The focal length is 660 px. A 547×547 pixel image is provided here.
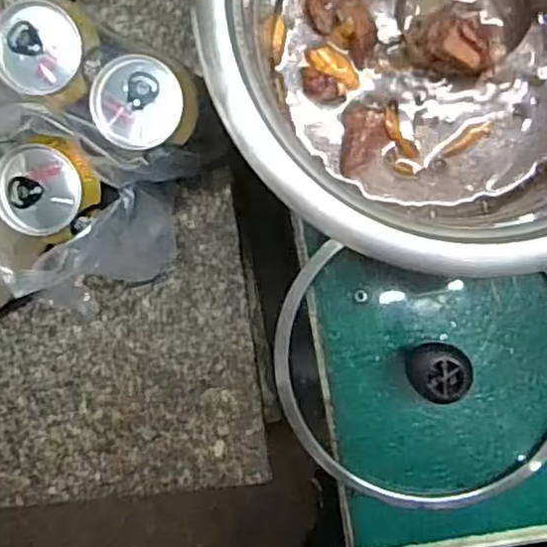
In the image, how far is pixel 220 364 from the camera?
1.904 feet

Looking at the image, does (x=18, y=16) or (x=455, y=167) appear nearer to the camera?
(x=18, y=16)

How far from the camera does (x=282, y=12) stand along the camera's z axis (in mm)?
468

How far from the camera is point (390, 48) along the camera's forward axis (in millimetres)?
467

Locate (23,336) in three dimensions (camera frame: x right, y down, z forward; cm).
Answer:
(-21.7, 5.3, 60.0)

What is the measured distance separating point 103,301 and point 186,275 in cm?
7.5

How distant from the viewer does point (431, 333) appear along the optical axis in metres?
0.51

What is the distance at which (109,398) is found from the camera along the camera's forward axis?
601 millimetres

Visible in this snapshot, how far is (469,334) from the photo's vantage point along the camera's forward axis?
1.660 ft

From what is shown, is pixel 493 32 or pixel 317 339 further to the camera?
pixel 317 339

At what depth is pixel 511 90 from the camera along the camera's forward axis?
0.46 m

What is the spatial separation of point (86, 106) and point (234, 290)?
22.1cm

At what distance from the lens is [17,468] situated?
0.62 meters

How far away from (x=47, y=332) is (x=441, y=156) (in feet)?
1.20

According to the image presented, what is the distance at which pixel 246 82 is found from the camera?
0.32 m

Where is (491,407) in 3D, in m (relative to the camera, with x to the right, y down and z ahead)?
(0.174, 0.105, 0.519)

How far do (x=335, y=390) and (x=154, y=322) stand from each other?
0.17 metres

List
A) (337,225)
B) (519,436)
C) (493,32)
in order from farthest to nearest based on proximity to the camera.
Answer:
(519,436), (493,32), (337,225)

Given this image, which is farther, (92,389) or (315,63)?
(92,389)

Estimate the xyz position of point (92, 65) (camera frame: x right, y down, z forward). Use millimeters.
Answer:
(-105, -123, 393)

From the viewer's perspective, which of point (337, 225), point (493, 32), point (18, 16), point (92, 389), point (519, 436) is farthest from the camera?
point (92, 389)

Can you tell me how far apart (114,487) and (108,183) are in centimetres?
32.1

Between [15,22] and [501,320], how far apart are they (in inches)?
15.38
